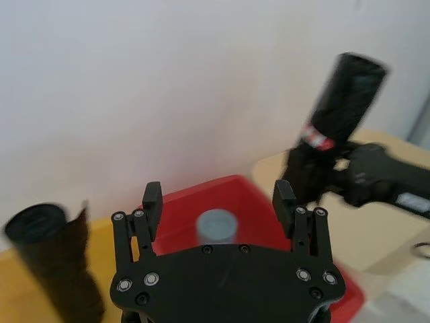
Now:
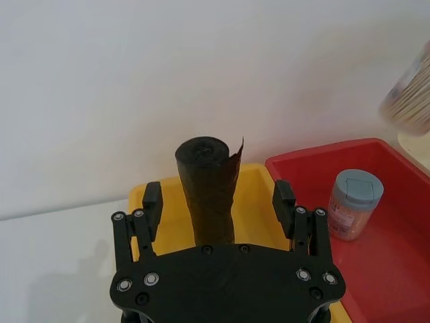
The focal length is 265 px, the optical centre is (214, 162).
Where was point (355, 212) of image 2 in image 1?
hidden
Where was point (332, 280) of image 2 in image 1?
on the gripper
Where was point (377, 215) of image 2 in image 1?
hidden
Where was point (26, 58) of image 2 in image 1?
out of view
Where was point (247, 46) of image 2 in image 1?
[72, 111]
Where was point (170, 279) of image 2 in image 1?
on the gripper
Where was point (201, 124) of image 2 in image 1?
[31, 191]
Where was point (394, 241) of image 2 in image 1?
hidden
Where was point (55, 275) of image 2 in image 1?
out of view
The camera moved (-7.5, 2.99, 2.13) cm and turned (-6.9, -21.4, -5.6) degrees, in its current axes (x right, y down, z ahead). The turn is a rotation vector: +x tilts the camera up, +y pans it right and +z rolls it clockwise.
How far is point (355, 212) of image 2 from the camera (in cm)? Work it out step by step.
Same point in image 1: hidden, so can't triangulate
Depth ≈ 30.6 cm
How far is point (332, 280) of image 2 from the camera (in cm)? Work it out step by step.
Same point in image 1: it moves with the camera, so can't triangulate
Depth ≈ 10.5 cm
